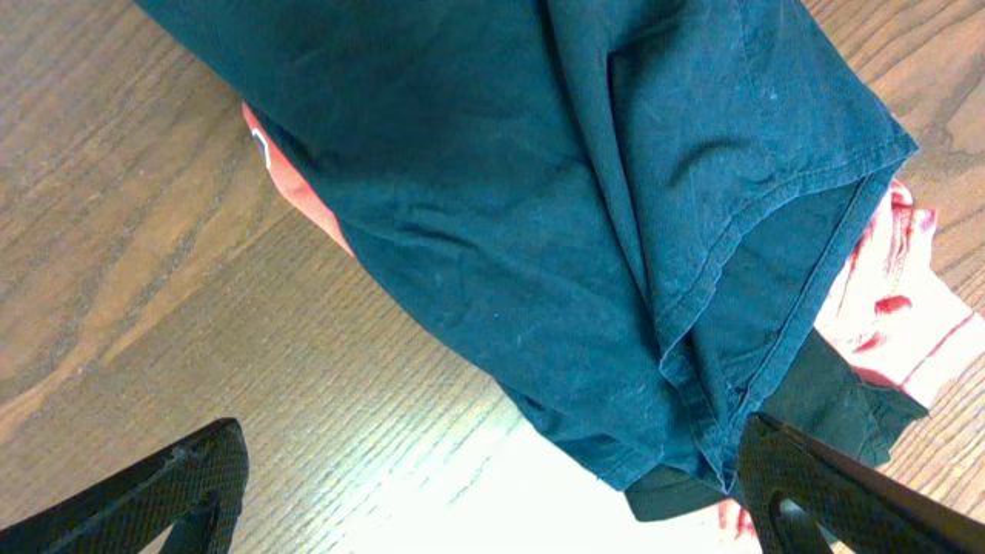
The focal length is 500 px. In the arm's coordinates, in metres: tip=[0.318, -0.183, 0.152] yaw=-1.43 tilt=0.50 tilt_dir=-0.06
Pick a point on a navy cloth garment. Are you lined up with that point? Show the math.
Navy cloth garment: at (596, 166)
Going straight down, the gripper lands at: (454, 362)
Offset right in the picture ≈ 0.058 m
Offset up in the picture ≈ 0.090 m
Picture right, in the arm's axes = (cos(yaw), sin(yaw)) = (cos(-1.43), sin(-1.43)) = (0.140, -0.990)
Picture up, in the arm's axes = (-sin(yaw), cos(yaw)) = (0.990, 0.140)
Move = offset right * picture right + offset up * picture up = 0.058 * (0.140, -0.990) + 0.090 * (0.990, 0.140) = (0.097, -0.045) m
Target = tip + move = (0.318, -0.183) + (0.097, -0.045) = (0.415, -0.228) m
Length of the move = sqrt(0.097^2 + (-0.045)^2) = 0.107 m
Lined up (within 0.02 m)? 0.107 >= 0.02, so no
